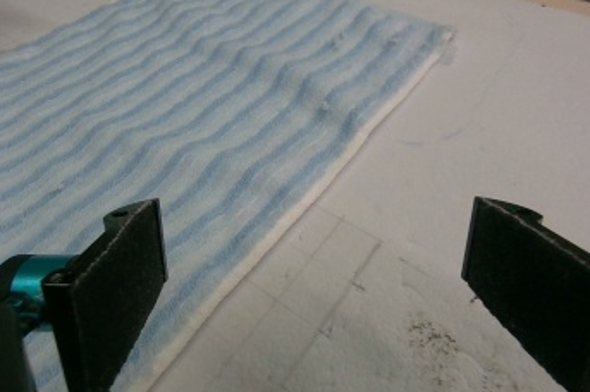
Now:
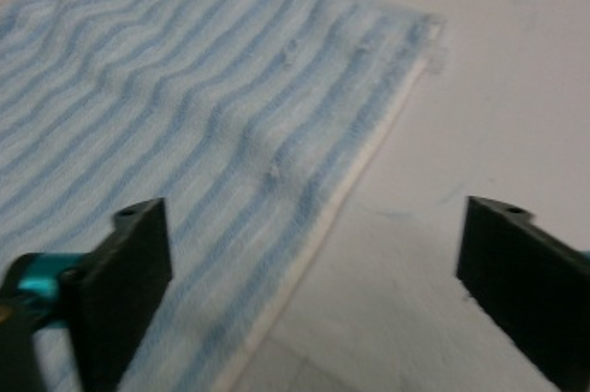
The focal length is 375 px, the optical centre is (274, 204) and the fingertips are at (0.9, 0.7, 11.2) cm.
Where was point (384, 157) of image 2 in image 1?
[405, 106]
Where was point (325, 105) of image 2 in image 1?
[363, 74]
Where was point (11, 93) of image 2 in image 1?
[125, 51]
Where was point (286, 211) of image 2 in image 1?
[331, 134]
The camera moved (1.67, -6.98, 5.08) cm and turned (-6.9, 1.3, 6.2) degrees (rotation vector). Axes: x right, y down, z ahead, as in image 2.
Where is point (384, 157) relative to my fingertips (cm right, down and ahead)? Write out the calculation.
In image 1: (405, 106)
Lens distortion: small
Corrected for the turn = (405, 106) rotated by (6.9, -1.3, -6.2) degrees = (387, 43)
Parallax in y = 43 - 157 = -114 px
Pixels from centre = 43 - 204 = -161 px
Depth = (focal length × move down - pixels from centre × move ahead) / parallax = (375 × (-6.98) - (-161) × 5.08) / (-114) = (-2617.5 - (-817.88)) / (-114) = -1799.62 / (-114) = 15.8 cm
Right of the camera = (x - centre x) × depth / focal length = (384 - 274) × 15.8 / 375 = 4.6 cm
Down from the camera = (y - centre y) × depth / focal length = (157 - 204) × 15.8 / 375 = -2.0 cm
From the fingertips = (right, down, depth) - fingertips = (4.6, -2.0, 15.8) - (0.9, 0.7, 11.2) = (3.7, -2.7, 4.6) cm
Would closing now pinch that exact spot? no
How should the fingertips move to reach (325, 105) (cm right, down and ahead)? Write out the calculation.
In image 1: (363, 74)
Lens distortion: small
Corrected for the turn = (363, 74) rotated by (6.9, -1.3, -6.2) degrees = (341, 13)
Parallax in y = 13 - 105 = -92 px
Pixels from centre = 13 - 204 = -191 px
Depth = (focal length × move down - pixels from centre × move ahead) / parallax = (375 × (-6.98) - (-191) × 5.08) / (-92) = (-2617.5 - (-970.28)) / (-92) = -1647.22 / (-92) = 17.9 cm
Right of the camera = (x - centre x) × depth / focal length = (325 - 274) × 17.9 / 375 = 2.4 cm
Down from the camera = (y - centre y) × depth / focal length = (105 - 204) × 17.9 / 375 = -4.7 cm
From the fingertips = (right, down, depth) - fingertips = (2.4, -4.7, 17.9) - (0.9, 0.7, 11.2) = (1.5, -5.4, 6.7) cm
Would closing now pinch that exact spot? no
